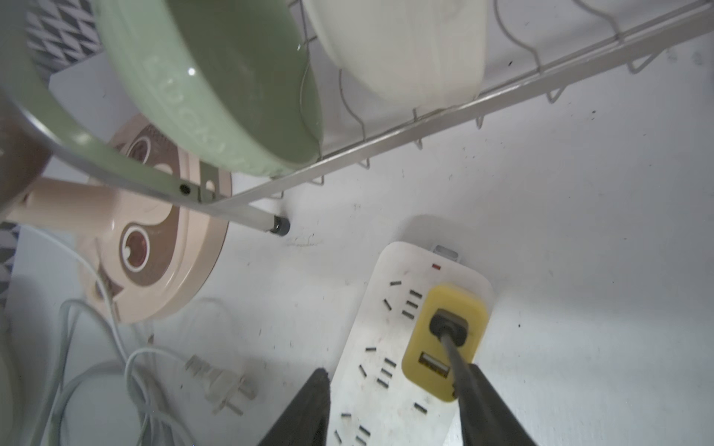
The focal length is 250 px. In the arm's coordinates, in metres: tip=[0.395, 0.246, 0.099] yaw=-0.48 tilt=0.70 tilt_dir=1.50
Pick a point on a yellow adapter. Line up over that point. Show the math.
Yellow adapter: pixel (444, 297)
Spot straight below the gripper: (404, 336)
Gap right in the picture ≈ 0.025 m
Gap up in the picture ≈ 0.024 m
Picture right, in the arm's axes = (cos(yaw), sin(yaw)) = (cos(-0.48), sin(-0.48)) = (0.887, -0.462)
Picture up, in the arm's axes = (-sin(yaw), cos(yaw)) = (0.462, 0.887)
Move = gap right × picture right + gap up × picture up = 0.025 × (0.887, -0.462) + 0.024 × (0.462, 0.887) = (0.033, 0.010) m
Target = tip + move = (0.395, 0.246) + (0.033, 0.010) = (0.428, 0.256) m
Length of the move = √(0.033² + 0.010²) = 0.034 m
Lined up to begin with (within 0.02 m)? 0.034 ≥ 0.02, so no
